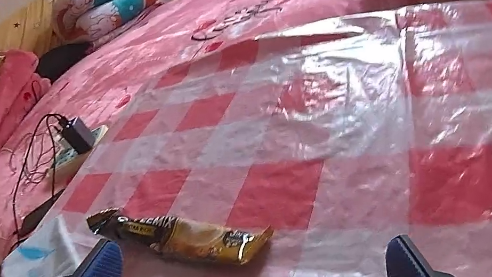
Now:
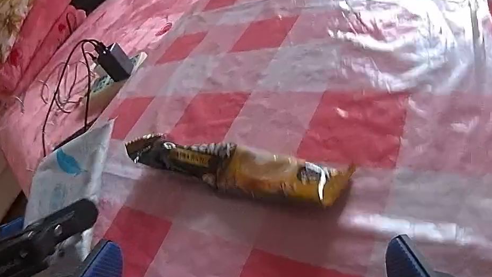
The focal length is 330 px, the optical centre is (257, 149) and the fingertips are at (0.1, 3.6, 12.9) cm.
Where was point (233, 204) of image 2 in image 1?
[176, 267]
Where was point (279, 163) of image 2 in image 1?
[210, 231]
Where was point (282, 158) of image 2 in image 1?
[212, 227]
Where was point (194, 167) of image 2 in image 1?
[143, 237]
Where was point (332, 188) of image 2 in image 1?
[248, 250]
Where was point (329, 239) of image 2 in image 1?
out of view
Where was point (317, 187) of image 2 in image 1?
[238, 250]
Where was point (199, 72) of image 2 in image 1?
[149, 150]
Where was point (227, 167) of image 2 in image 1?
[169, 237]
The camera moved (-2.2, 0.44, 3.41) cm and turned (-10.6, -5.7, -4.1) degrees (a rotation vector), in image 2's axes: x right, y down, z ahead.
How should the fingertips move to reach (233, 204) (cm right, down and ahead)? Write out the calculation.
In image 1: (176, 267)
Lens distortion: too large to triangulate
Depth by eye ≈ 17.7 cm
Right of the camera = (x − centre x) × depth / focal length = (233 − 257) × 17.7 / 330 = -1.3 cm
Down from the camera = (y − centre y) × depth / focal length = (204 − 149) × 17.7 / 330 = 3.0 cm
From the fingertips = (right, down, depth) − fingertips = (-1.3, 3.0, 17.7) − (0.1, 3.6, 12.9) = (-1.4, -0.6, 4.8) cm
Would closing now pinch that exact spot? no
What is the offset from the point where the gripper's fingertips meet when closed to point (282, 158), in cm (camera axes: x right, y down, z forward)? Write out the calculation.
In image 1: (212, 227)
Lens distortion: small
Without the rotation = (212, 227) rotated by (10.6, 5.7, 4.1) degrees = (243, 162)
Shift in x = 243 − 282 = -39 px
Pixels from centre = 243 − 257 = -14 px
Depth = (focal length × move right − pixels from centre × move ahead) / shift = (330 × (-2.2) − (-14) × 3.41) / (-39) = (-726 − (-47.74)) / (-39) = -678.26 / (-39) = 17.4 cm
Right of the camera = (x − centre x) × depth / focal length = (282 − 257) × 17.4 / 330 = 1.3 cm
Down from the camera = (y − centre y) × depth / focal length = (158 − 149) × 17.4 / 330 = 0.5 cm
From the fingertips = (right, down, depth) − fingertips = (1.3, 0.5, 17.4) − (0.1, 3.6, 12.9) = (1.2, -3.1, 4.5) cm
Would closing now pinch that exact spot? no
